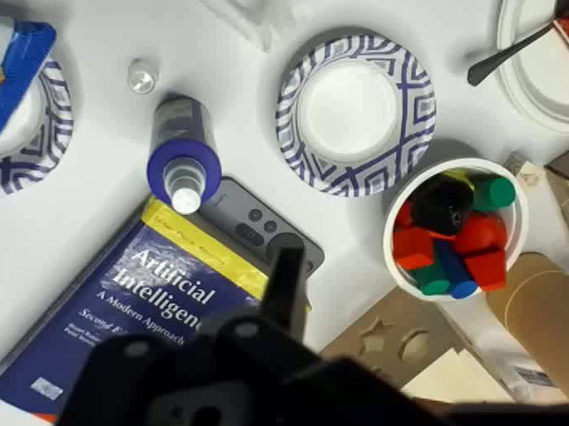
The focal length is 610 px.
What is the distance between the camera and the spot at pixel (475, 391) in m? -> 0.548
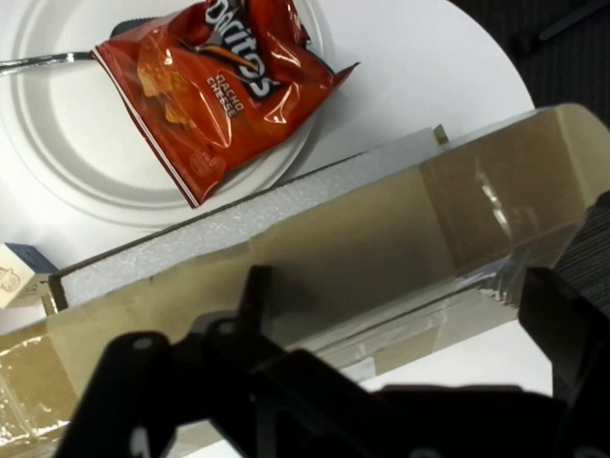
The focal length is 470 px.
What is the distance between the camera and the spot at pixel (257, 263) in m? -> 0.154
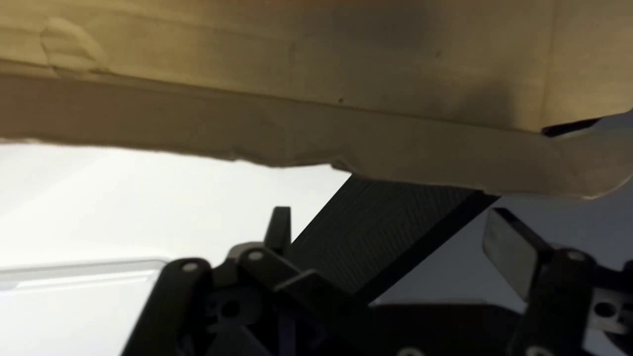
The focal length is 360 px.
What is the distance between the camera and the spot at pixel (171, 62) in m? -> 0.154
